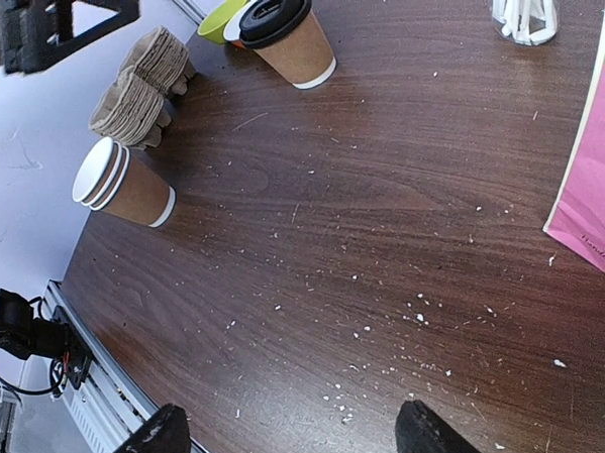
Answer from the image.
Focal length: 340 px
fingertips to the cup at column 283, row 29, full move in tool frame pls
Report lengths in millimeters.
Left by 5 mm, up by 160 mm and forward by 286 mm

